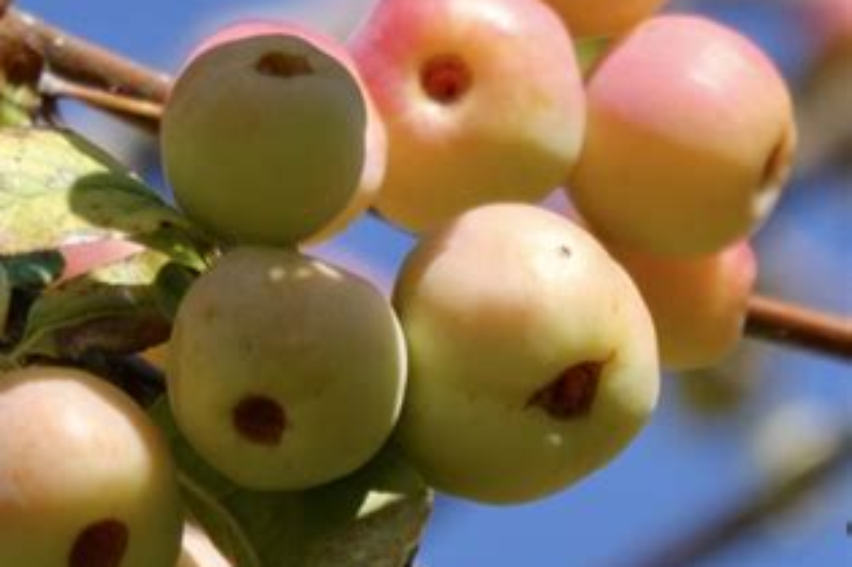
- Can you tell how far the crabapple fruit @ x=519, y=356 is from the camera?
[A] 20 cm
[B] 43 cm
- B
- So how far away from us is the green leaf @ x=52, y=196 in this picture?
[A] 22 cm
[B] 44 cm
- B
- Does a 1 cm opening suffice to grasp the crabapple fruit @ x=519, y=356 across its width?
[A] No
[B] Yes
- A
